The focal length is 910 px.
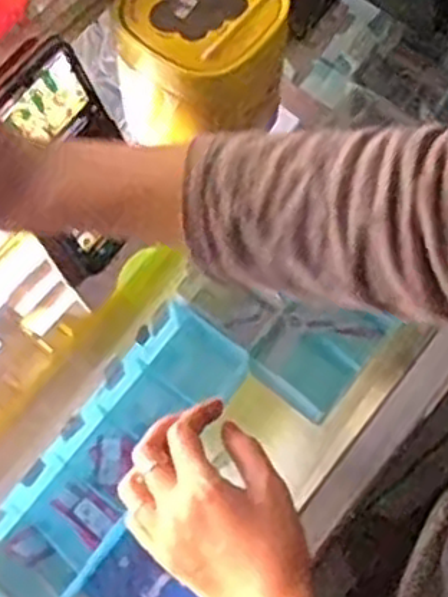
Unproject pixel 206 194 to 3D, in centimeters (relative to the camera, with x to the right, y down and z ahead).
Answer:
(-0.8, -4.8, 41.8)

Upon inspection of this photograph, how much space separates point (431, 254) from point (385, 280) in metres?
0.025

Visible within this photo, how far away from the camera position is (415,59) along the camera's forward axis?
836mm

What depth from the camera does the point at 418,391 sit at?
0.655 metres

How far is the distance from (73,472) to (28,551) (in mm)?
75

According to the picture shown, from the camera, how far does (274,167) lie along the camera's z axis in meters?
0.411

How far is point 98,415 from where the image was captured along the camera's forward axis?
0.741 m

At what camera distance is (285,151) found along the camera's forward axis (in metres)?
0.415

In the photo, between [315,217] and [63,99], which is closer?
[315,217]

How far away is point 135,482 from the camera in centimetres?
57.9

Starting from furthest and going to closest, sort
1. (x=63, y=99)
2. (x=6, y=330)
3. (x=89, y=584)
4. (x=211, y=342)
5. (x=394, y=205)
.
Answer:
(x=6, y=330), (x=211, y=342), (x=89, y=584), (x=63, y=99), (x=394, y=205)

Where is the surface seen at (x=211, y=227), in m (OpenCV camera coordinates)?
(-0.006, -0.033, 0.420)

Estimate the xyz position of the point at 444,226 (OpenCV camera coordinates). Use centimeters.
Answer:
(9.2, -3.1, 38.5)

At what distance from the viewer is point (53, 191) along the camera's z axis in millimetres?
449

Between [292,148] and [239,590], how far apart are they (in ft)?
0.897

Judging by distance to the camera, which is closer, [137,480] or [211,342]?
[137,480]

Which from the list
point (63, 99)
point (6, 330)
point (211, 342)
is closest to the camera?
point (63, 99)

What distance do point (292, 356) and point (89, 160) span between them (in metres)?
0.399

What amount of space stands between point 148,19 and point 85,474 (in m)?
0.374

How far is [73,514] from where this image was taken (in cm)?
74.6

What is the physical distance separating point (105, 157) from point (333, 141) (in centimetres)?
11.2

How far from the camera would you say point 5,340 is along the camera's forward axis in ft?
3.112

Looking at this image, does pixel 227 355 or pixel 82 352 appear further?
pixel 82 352
